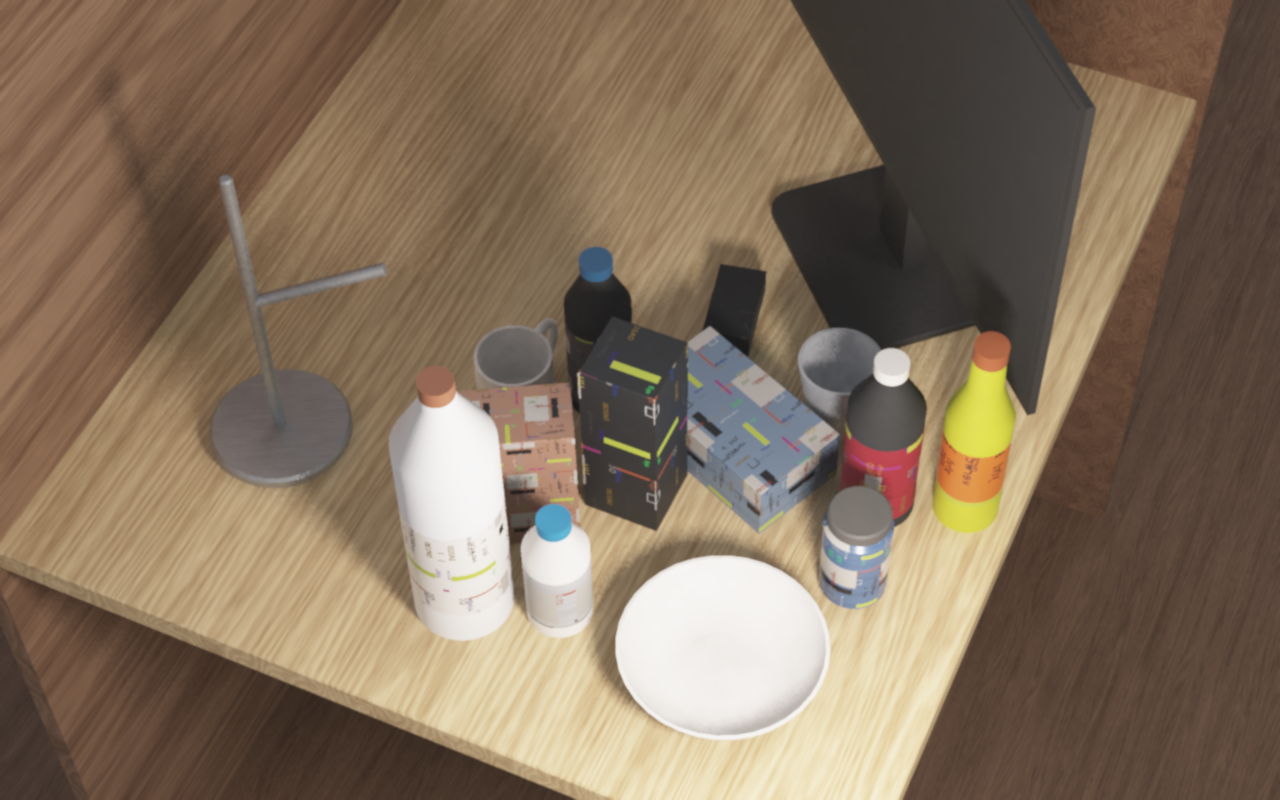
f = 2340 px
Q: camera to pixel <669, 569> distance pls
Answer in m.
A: 2.03
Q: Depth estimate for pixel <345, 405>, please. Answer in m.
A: 2.18
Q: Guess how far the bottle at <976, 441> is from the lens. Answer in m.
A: 1.99
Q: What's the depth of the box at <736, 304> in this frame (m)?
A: 2.23
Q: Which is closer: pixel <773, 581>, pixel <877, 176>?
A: pixel <773, 581>
